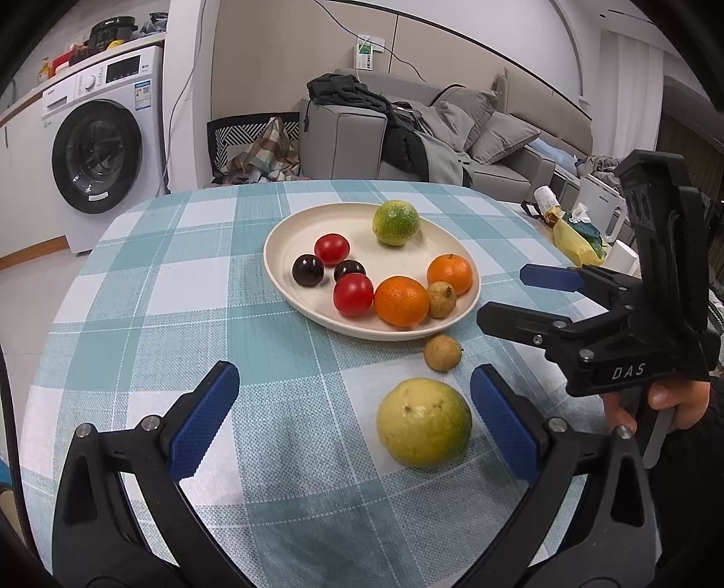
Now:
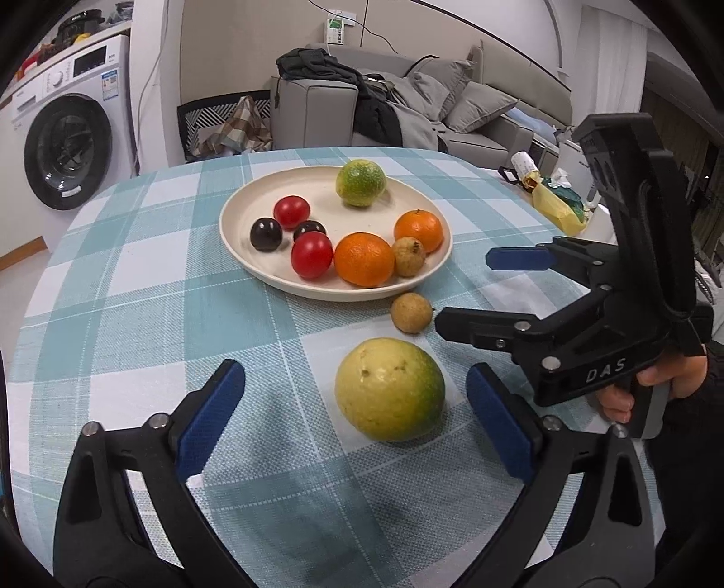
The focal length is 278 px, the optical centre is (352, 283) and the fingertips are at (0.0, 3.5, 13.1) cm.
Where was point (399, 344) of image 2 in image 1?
[436, 384]
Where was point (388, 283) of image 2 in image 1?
[422, 325]
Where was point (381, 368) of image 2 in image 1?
[422, 406]
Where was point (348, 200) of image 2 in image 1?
[384, 239]
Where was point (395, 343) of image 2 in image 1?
[432, 383]
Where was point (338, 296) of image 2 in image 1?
[377, 335]
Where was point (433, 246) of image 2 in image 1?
[463, 289]
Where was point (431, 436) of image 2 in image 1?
[455, 464]
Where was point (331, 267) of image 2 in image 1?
[370, 307]
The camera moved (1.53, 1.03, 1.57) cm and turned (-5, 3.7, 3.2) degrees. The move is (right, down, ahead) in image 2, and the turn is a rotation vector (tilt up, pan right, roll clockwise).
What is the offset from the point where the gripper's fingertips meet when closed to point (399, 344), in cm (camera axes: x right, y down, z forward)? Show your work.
Match in image 1: (436, 384)
Lens distortion: too large to triangulate
Estimated depth ≈ 11.6 cm
Right of the camera = (x − centre x) × depth / focal length = (399 − 352) × 11.6 / 278 = 2.0 cm
Down from the camera = (y − centre y) × depth / focal length = (344 − 283) × 11.6 / 278 = 2.5 cm
Offset = (right, down, depth) − fingertips = (2.0, 2.5, 11.6) − (0.0, 3.5, 13.1) = (2.0, -1.0, -1.5) cm
If I closed now, would that point be between the fingertips? maybe
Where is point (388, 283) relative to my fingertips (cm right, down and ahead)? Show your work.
Match in image 1: (422, 325)
Lens distortion: too large to triangulate
Estimated depth ≈ 19.6 cm
Right of the camera = (x − centre x) × depth / focal length = (388 − 352) × 19.6 / 278 = 2.5 cm
Down from the camera = (y − centre y) × depth / focal length = (283 − 283) × 19.6 / 278 = 0.0 cm
Offset = (right, down, depth) − fingertips = (2.5, 0.0, 19.6) − (0.0, 3.5, 13.1) = (2.5, -3.5, 6.5) cm
If I closed now, would that point be between the fingertips? no
